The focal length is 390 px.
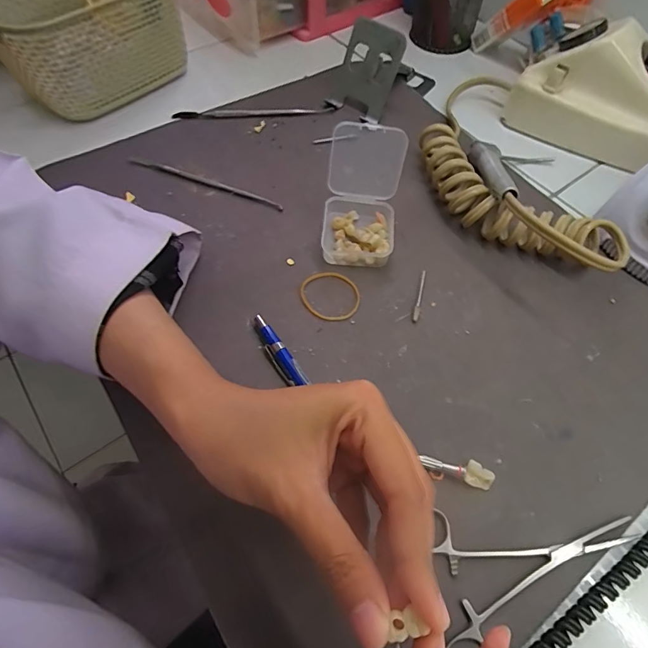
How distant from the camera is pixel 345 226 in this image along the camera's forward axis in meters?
0.32

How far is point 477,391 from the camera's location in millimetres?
258

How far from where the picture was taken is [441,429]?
24.7 centimetres

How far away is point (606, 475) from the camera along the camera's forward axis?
228 millimetres

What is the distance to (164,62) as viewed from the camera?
416mm

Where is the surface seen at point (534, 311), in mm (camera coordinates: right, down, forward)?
(164, -9, 290)

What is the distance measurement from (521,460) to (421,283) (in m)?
0.14

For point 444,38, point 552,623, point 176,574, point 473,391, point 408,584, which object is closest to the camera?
point 408,584

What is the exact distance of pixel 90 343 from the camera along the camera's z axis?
214 millimetres

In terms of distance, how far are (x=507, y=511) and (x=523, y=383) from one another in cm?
8.6

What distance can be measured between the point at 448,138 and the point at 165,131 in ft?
0.88

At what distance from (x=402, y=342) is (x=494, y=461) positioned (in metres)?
0.10

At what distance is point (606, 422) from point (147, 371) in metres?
0.28

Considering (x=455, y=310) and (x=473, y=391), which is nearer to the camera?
(x=473, y=391)

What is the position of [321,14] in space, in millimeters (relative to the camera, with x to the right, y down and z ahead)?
(0, -363, 477)

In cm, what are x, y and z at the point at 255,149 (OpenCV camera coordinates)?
(-6.2, -16.3, 38.1)

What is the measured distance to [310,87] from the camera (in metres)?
0.45

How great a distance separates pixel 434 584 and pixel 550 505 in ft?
0.44

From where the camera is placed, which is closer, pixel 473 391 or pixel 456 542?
pixel 456 542

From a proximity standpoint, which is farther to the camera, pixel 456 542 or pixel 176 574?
pixel 176 574

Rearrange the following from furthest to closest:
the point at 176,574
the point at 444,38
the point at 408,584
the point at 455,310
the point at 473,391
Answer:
the point at 444,38 → the point at 176,574 → the point at 455,310 → the point at 473,391 → the point at 408,584

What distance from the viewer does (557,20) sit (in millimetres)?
386

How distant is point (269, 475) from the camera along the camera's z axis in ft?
0.51
